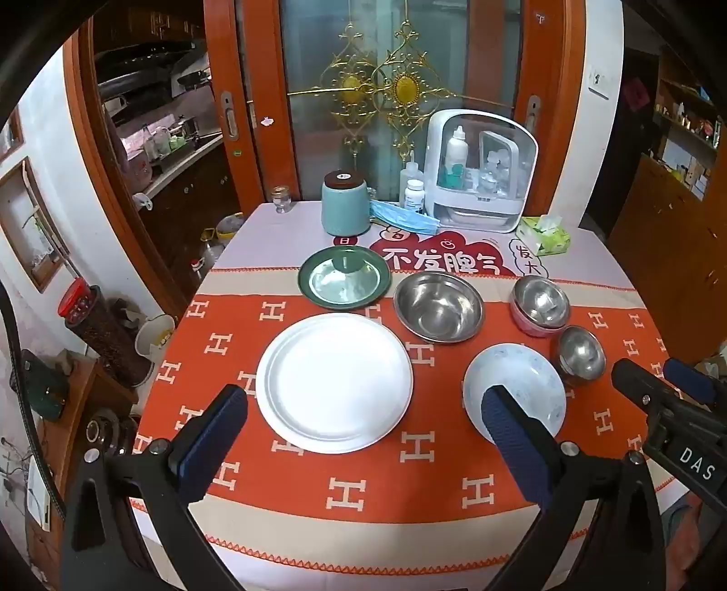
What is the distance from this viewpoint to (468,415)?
337 mm

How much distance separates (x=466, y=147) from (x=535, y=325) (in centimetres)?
42.7

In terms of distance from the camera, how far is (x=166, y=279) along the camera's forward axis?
114.5cm

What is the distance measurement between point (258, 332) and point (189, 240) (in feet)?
4.299

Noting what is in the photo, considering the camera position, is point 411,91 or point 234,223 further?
point 234,223

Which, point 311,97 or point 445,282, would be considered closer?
point 445,282

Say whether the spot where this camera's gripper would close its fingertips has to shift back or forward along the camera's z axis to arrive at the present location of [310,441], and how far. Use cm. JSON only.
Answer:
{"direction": "forward", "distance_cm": 20.1}

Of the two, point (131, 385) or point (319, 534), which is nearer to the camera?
point (319, 534)

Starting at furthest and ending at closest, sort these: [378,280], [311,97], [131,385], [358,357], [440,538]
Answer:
1. [131,385]
2. [311,97]
3. [378,280]
4. [358,357]
5. [440,538]

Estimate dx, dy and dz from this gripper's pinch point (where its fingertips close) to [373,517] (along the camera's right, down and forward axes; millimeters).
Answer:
(15, 228, 149)

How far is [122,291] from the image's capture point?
3.537ft

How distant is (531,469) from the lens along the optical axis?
0.065m

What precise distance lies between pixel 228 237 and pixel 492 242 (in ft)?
4.720

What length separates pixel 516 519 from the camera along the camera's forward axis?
254mm

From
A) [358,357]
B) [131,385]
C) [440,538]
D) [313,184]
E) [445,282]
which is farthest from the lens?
[131,385]

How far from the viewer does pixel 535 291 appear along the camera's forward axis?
45.3cm

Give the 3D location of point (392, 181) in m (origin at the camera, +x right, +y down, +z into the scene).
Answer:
(0.093, -0.379, 0.775)

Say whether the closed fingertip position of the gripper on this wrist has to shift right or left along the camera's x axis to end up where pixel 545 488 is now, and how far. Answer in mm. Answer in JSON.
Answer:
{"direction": "right", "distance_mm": 53}

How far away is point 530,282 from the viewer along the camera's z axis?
45.3 centimetres

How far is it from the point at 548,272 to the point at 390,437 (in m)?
0.542

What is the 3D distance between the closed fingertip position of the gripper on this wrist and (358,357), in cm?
30.8

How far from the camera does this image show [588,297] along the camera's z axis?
51.3 centimetres

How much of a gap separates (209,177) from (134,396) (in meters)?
1.410

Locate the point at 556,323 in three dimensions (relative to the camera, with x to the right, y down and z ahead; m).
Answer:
(0.342, 0.027, 0.406)

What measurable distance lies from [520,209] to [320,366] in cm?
60.2

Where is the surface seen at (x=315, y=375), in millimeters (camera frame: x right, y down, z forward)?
(-70, 103, 415)

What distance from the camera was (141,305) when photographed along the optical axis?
1162 mm
